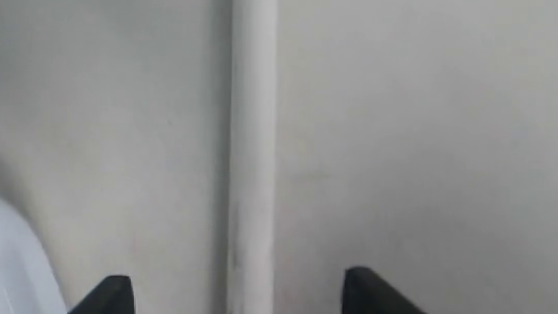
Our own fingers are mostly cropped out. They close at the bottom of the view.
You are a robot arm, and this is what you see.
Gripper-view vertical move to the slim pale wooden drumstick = up
